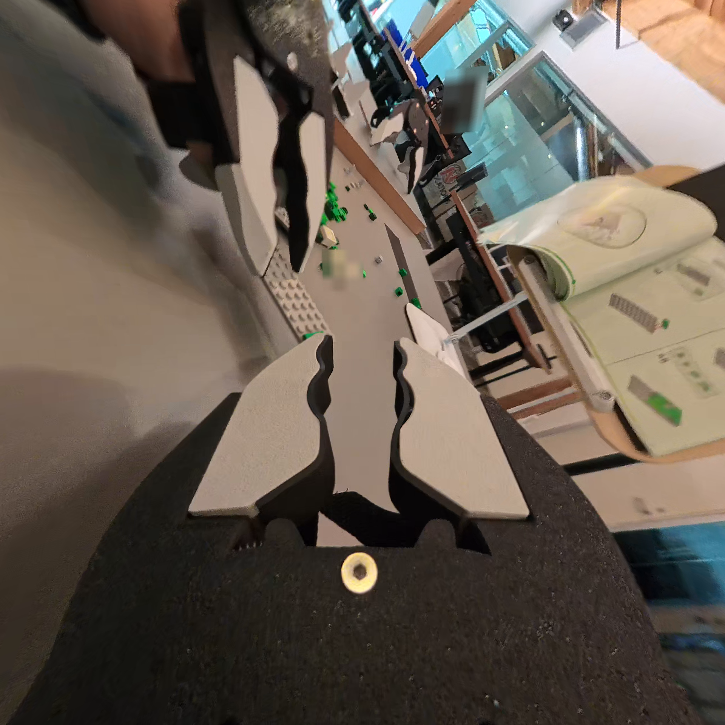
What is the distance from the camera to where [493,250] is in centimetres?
185.1

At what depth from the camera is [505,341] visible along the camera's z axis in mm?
2420

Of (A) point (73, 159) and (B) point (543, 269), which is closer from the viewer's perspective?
(A) point (73, 159)

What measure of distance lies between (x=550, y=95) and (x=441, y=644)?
6.099m

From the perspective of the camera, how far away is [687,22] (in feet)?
10.607

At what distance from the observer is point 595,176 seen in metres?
3.684

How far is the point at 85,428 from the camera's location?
111 mm

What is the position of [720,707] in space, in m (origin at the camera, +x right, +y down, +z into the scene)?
(2.433, 2.346, 2.069)

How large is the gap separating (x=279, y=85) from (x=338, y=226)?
0.214 metres

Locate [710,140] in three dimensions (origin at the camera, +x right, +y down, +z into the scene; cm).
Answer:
(340.1, -216.6, 297.0)

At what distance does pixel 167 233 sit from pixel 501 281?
1.823 m

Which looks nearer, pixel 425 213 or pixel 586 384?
pixel 586 384

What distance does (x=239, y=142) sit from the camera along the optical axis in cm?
13.9

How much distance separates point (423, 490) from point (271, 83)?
0.700 feet

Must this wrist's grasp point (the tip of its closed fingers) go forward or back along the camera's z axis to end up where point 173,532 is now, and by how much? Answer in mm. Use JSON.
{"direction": "back", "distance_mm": 85}

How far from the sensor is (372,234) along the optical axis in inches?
18.57

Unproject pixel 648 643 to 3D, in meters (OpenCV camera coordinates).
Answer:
(0.043, 0.042, 0.045)

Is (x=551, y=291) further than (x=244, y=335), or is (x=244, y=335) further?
(x=551, y=291)

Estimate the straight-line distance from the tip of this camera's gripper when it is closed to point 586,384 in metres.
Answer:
0.313

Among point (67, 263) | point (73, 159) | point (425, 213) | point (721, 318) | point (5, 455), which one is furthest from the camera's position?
point (425, 213)

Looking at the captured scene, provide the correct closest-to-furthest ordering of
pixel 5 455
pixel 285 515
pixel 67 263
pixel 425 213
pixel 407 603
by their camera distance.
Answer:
pixel 407 603 → pixel 285 515 → pixel 5 455 → pixel 67 263 → pixel 425 213

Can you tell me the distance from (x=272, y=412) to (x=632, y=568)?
4092 mm

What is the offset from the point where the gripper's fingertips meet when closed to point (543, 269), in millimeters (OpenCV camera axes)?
(233, -111, 249)

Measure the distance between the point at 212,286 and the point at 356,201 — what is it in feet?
1.205

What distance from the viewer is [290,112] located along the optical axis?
0.179 meters

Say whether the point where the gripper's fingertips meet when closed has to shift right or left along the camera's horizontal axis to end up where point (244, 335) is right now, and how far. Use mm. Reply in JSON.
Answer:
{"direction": "left", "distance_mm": 73}

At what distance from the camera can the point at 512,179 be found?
13.978ft
